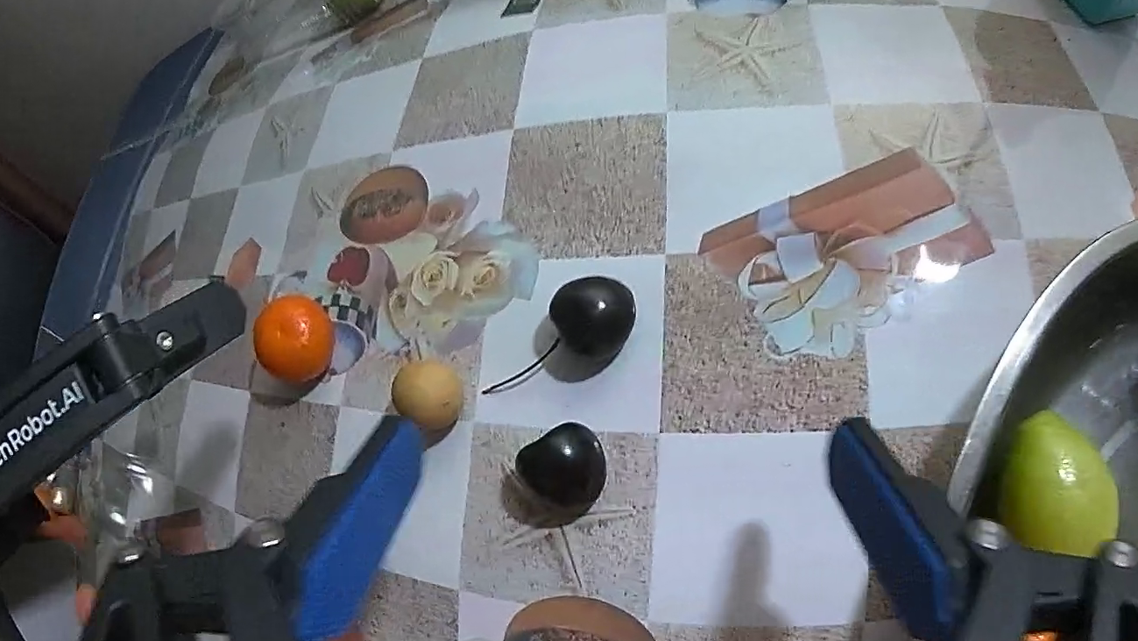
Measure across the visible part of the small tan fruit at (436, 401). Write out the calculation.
Actual span ≈ 2.7 cm
Edge pixels: (401, 364), (456, 423)
Span in the image = √((456 - 401)² + (423 - 364)²) = 81 px
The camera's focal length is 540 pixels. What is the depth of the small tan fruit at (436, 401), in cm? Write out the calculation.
Depth = focal length · actual span / span in the image = 540 · 2.7 / 81 = 18.0 cm
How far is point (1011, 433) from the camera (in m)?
0.117
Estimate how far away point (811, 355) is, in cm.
16.2
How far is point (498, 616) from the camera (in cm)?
15.2
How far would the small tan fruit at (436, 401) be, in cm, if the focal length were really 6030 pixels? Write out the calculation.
Depth = focal length · actual span / span in the image = 6030 · 2.7 / 81 = 201.0 cm
